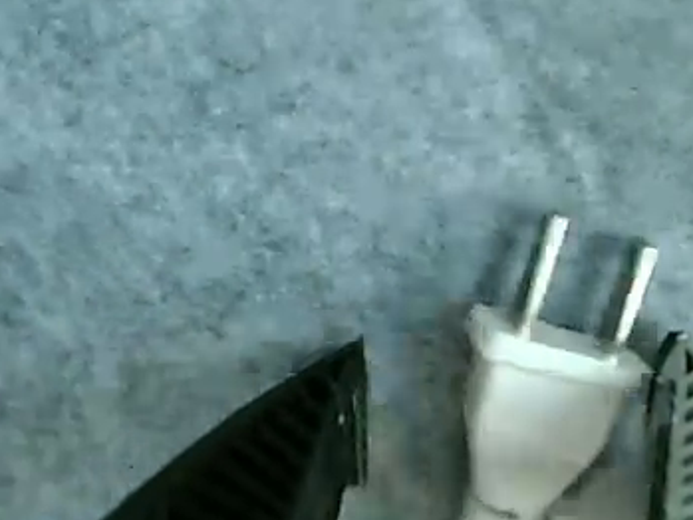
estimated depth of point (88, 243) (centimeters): 14.0
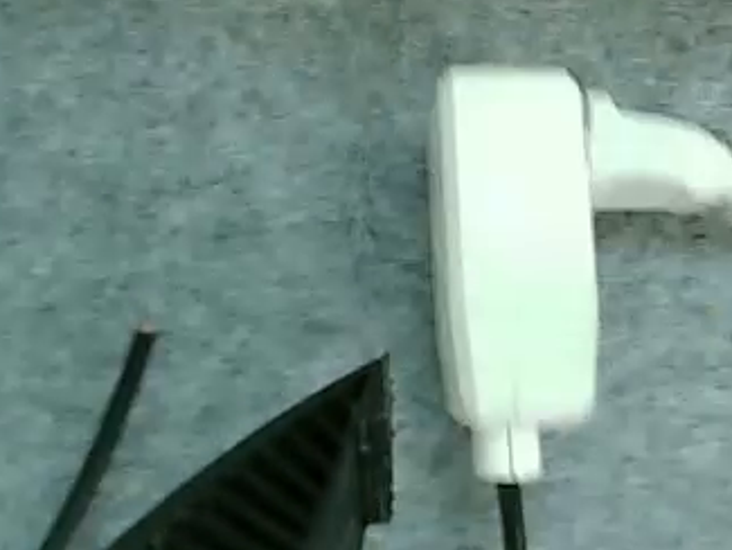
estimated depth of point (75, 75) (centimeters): 20.5
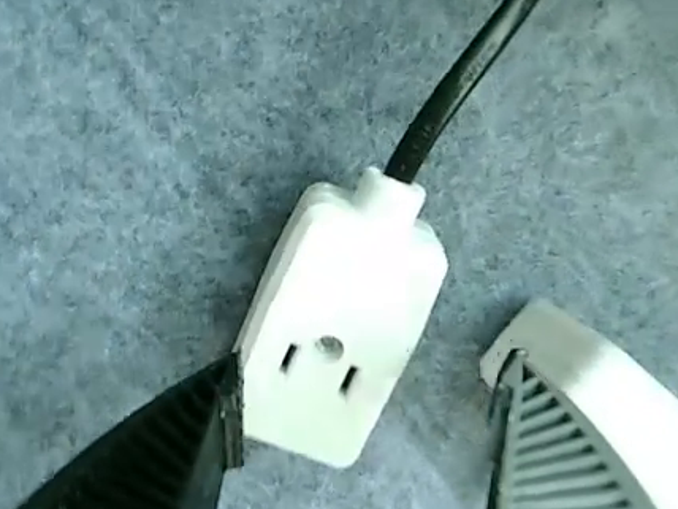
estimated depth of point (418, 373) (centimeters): 16.1
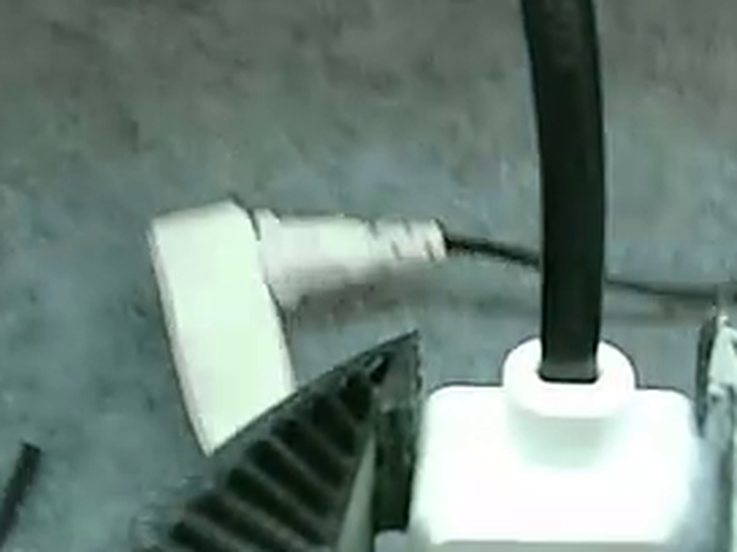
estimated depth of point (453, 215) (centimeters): 30.6
